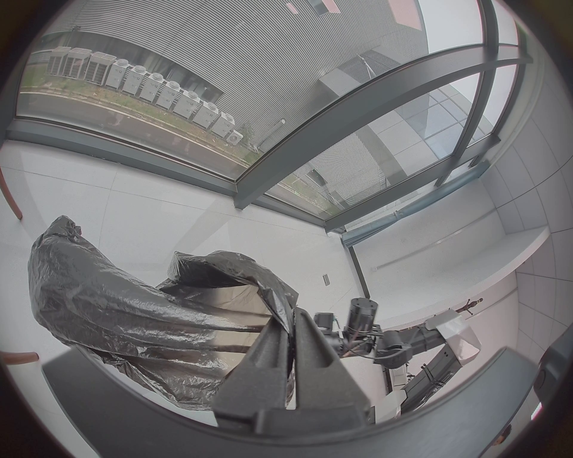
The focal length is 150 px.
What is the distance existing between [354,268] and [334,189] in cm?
172.1

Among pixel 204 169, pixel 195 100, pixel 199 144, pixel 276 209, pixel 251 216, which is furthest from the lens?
pixel 276 209

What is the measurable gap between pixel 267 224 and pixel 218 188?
0.422m

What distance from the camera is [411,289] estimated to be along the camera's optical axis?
193.2 centimetres

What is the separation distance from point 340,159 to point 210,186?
81.7 centimetres

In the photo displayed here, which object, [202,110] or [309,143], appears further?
[309,143]

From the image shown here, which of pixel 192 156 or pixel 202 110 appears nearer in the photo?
pixel 202 110

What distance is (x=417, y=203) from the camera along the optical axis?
1.825 m

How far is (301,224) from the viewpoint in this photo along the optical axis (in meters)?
1.540

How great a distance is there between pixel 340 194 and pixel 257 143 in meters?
0.953

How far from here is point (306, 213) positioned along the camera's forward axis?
154.6cm

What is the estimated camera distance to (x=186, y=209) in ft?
2.016

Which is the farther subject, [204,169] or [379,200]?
[379,200]

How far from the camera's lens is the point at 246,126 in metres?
0.565

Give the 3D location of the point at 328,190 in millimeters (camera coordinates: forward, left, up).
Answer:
(1256, -350, 321)

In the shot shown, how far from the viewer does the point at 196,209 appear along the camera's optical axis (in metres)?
0.658

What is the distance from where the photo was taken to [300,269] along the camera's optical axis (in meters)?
1.189

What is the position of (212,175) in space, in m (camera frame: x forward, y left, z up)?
(0.740, 0.391, 0.278)

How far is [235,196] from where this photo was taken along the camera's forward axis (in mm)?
851

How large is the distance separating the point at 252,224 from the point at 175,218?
0.471 meters

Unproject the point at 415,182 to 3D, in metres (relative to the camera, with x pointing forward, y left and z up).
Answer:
(1.393, -1.436, 0.525)

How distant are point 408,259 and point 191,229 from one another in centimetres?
275.9

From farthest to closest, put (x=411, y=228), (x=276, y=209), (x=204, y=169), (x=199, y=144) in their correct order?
(x=411, y=228) → (x=276, y=209) → (x=204, y=169) → (x=199, y=144)
